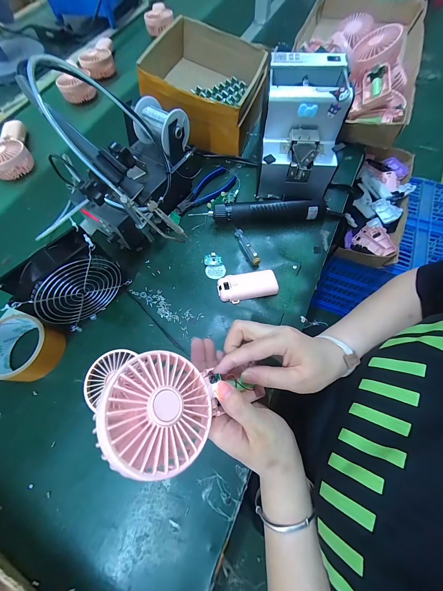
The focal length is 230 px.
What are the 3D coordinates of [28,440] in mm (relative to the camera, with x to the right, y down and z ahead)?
(-259, 195, 313)

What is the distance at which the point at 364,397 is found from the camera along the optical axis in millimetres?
227

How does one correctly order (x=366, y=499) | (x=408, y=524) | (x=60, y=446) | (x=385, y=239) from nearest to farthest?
(x=408, y=524) → (x=366, y=499) → (x=60, y=446) → (x=385, y=239)

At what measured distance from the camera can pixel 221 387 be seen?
0.222 meters

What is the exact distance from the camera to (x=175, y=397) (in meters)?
0.184

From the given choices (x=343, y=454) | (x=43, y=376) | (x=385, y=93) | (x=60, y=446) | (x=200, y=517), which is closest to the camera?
(x=343, y=454)

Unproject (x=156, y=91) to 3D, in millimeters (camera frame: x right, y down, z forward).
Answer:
(-116, -366, 417)

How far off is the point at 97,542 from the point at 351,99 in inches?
26.18

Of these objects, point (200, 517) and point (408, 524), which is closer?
point (408, 524)

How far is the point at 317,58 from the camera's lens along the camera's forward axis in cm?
37.3

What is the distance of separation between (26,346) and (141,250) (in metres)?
0.235

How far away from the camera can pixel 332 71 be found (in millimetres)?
376

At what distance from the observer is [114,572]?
25.5 cm

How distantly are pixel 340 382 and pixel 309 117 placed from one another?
0.384 meters

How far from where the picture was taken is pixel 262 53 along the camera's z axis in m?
0.475

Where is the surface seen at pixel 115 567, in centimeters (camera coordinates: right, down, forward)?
(-11.7, 30.0, 25.7)

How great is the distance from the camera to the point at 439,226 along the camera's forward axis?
0.795 metres

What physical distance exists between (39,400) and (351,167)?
71.0cm

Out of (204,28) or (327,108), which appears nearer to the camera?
(327,108)

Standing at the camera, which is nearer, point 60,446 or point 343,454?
point 343,454

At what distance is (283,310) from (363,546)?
0.254m

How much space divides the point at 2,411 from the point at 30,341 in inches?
3.89

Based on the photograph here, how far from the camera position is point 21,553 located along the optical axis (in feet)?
0.861
